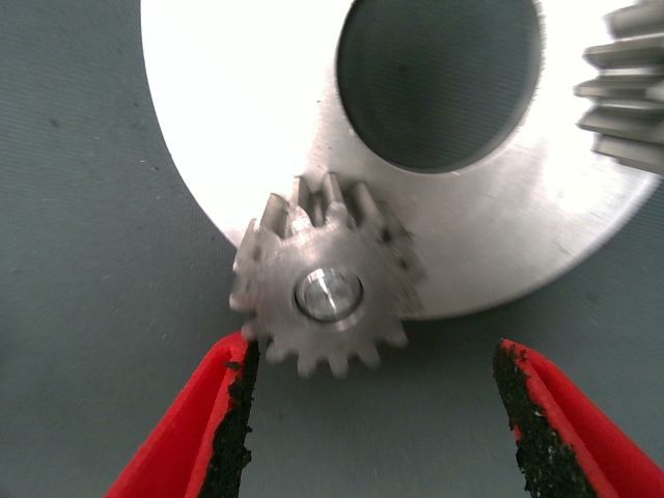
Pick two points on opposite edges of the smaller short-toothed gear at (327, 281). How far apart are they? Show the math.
Physical size ≈ 4.6 cm
Endpoints: (298, 359), (365, 183)
Size in pixels = √((365 − 298)² + (359 − 183)²) = 188 px
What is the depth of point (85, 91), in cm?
9.9
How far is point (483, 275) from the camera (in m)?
0.120
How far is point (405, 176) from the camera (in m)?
0.106
